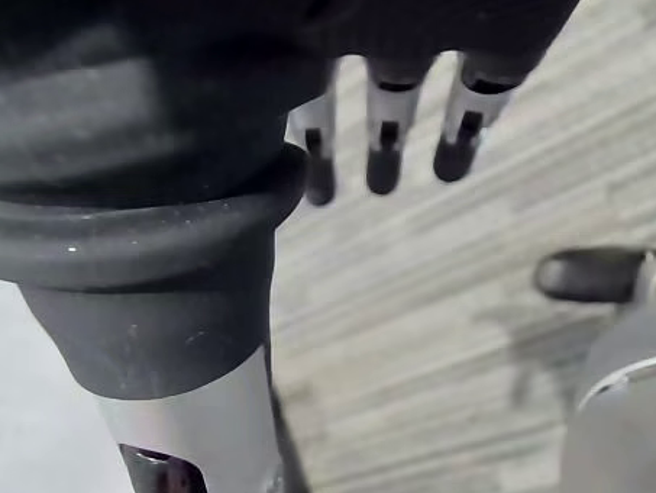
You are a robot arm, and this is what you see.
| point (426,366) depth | 595 mm |
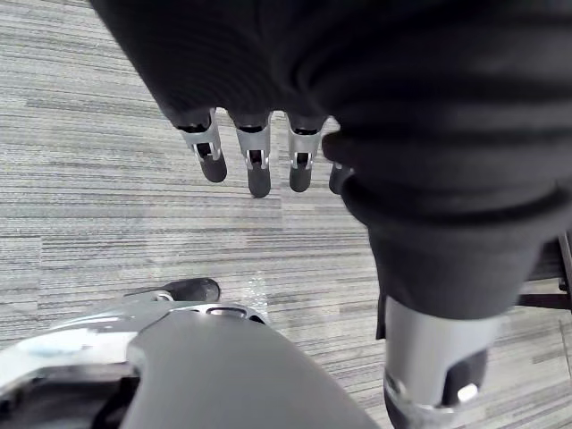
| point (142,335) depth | 136 mm |
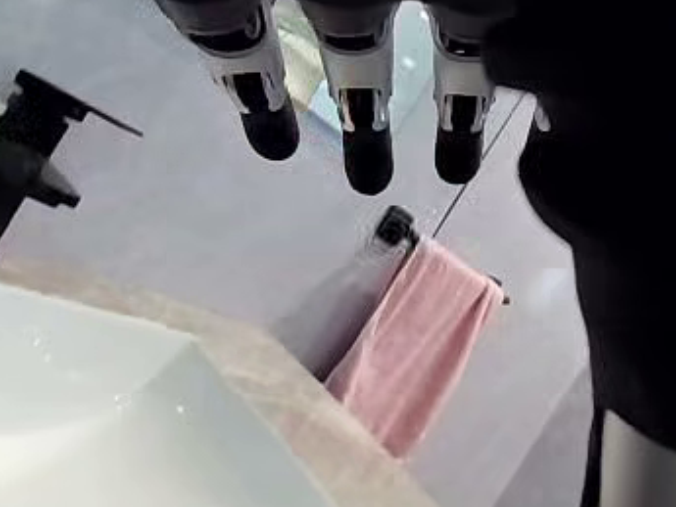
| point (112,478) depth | 577 mm |
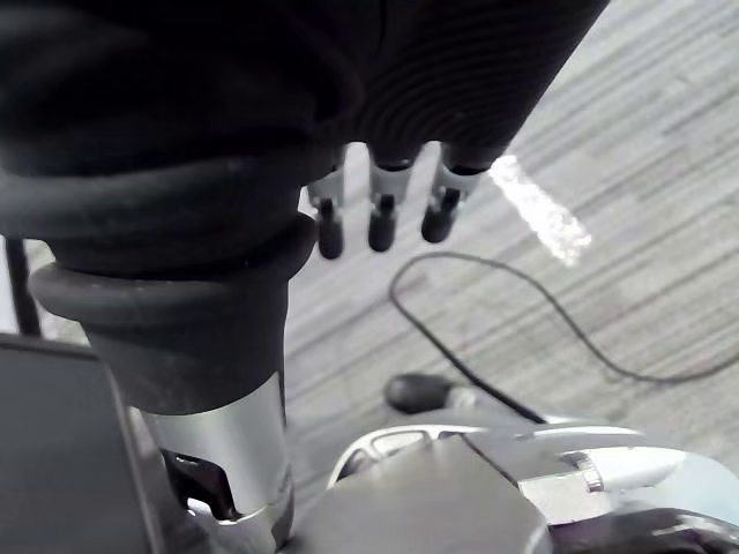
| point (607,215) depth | 533 mm |
